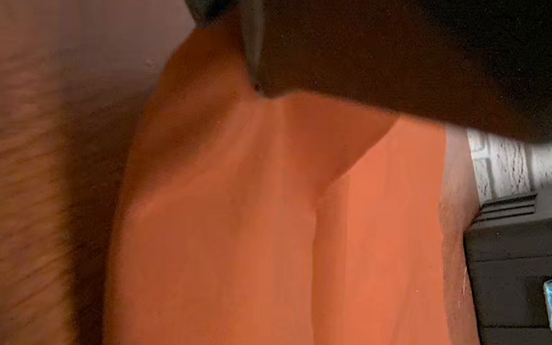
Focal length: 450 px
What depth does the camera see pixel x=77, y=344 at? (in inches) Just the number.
4
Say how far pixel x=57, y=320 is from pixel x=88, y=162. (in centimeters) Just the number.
3
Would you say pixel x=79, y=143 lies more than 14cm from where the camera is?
No
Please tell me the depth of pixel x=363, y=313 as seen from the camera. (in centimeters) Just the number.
19
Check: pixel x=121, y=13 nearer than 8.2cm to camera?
No
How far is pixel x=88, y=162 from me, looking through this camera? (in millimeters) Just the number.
104
